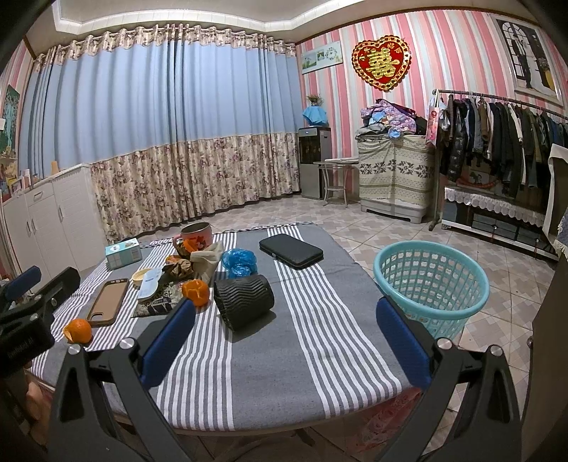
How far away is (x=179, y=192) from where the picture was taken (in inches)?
89.68

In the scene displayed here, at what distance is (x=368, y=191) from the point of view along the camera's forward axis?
2.222 metres

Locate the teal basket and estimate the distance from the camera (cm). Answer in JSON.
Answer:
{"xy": [431, 313], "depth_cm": 24.5}

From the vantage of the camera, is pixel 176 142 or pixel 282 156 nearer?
pixel 176 142

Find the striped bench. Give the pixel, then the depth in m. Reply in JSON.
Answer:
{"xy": [319, 355], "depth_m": 0.230}

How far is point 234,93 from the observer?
235.1 cm

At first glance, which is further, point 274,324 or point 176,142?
point 176,142

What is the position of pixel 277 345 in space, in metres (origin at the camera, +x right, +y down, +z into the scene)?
(-0.009, 0.143, 0.252)

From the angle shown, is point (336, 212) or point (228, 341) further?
point (336, 212)

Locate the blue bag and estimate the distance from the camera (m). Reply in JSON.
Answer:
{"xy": [239, 262], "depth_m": 0.408}

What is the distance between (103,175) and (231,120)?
168.5 centimetres

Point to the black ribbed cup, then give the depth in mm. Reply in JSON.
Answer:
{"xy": [245, 296], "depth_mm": 280}

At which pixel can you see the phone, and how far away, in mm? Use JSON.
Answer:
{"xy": [108, 301], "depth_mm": 322}

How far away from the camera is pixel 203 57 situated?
1913 mm

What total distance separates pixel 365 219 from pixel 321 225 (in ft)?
1.570

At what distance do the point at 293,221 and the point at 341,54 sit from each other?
245.3 cm

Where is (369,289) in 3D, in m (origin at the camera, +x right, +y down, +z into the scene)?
(0.144, 0.095, 0.346)

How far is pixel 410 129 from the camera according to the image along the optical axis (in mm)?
1678

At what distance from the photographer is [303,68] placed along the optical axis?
8.971 ft

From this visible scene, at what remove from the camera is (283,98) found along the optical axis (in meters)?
2.777

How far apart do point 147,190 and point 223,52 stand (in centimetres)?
202.7

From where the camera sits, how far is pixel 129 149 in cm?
176.7
